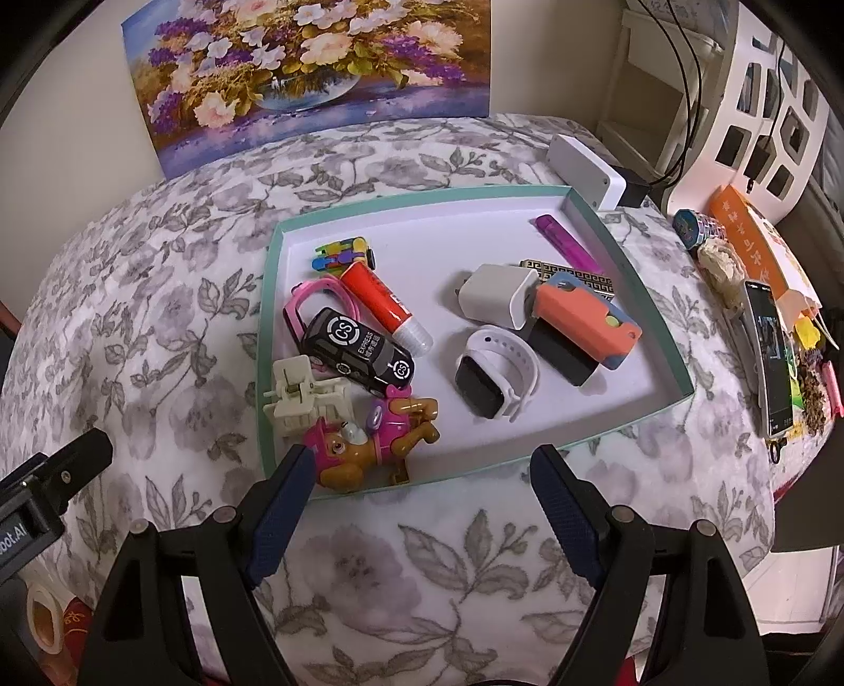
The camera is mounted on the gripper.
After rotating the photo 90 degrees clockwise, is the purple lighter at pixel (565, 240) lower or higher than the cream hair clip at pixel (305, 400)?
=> Lower
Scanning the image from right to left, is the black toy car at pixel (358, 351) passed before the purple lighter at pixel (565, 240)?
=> No
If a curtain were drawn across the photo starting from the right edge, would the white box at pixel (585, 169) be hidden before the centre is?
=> Yes
